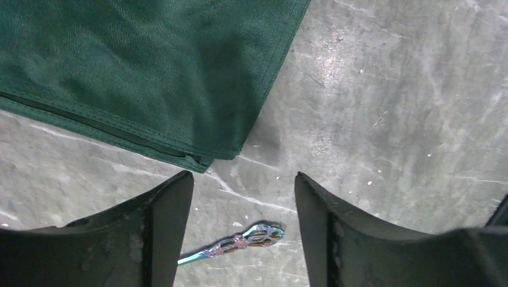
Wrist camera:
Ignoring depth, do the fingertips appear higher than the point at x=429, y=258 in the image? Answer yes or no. yes
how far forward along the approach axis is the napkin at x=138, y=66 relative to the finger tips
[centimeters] 3.9
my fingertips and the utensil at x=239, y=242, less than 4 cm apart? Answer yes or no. no
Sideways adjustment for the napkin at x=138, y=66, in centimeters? left 5.6
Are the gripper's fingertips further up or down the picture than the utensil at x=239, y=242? up
